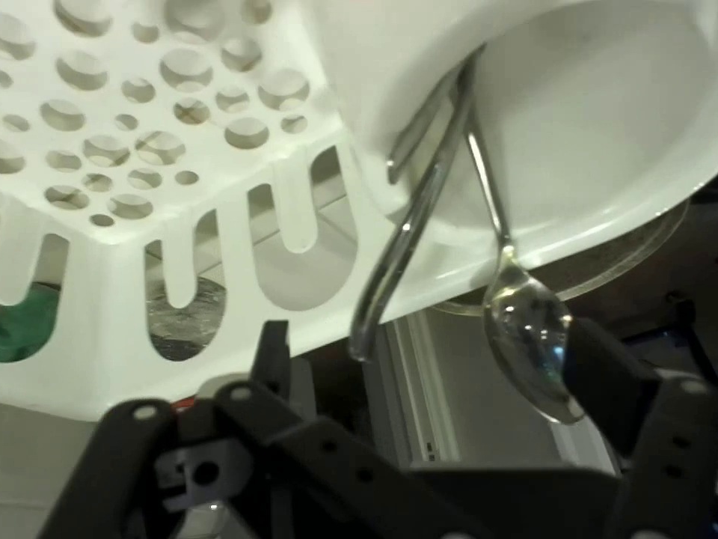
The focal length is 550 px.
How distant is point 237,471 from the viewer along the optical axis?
115 millimetres

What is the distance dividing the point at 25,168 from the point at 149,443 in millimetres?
240

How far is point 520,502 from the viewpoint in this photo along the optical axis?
3.48 inches

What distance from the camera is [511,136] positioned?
23.6 centimetres

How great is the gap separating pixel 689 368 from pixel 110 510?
9.337 feet

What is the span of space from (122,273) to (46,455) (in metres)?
0.291

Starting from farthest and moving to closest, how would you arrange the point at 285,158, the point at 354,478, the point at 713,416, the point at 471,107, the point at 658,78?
1. the point at 285,158
2. the point at 471,107
3. the point at 658,78
4. the point at 713,416
5. the point at 354,478

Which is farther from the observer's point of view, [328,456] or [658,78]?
[658,78]

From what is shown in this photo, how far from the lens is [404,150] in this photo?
0.175 metres

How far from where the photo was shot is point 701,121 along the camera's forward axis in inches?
7.15

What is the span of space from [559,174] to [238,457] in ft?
0.552

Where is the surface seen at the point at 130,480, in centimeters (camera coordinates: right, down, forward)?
(-3.7, 3.4, 8.8)

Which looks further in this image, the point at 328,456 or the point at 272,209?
the point at 272,209

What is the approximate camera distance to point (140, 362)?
301mm

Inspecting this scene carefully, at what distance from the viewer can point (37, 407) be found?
275 mm

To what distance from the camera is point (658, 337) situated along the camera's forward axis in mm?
2458

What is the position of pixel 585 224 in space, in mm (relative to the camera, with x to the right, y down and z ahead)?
(86, -17, 214)
